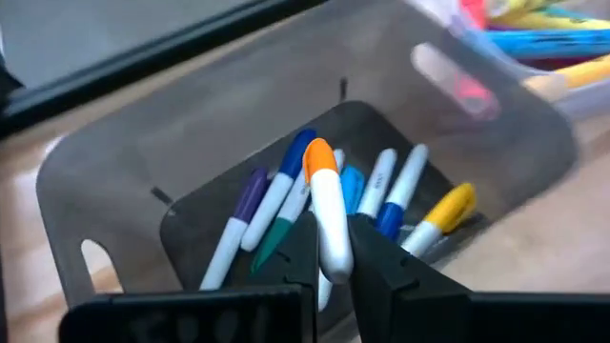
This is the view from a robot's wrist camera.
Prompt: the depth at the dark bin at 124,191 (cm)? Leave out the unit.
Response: 18.4

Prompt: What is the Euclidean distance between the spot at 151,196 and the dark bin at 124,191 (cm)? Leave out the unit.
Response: 1.7

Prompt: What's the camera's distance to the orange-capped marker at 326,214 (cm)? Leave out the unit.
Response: 10.1

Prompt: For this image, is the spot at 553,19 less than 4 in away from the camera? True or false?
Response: False.

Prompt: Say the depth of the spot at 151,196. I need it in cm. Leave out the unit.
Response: 19.7

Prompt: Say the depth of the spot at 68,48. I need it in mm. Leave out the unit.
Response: 291

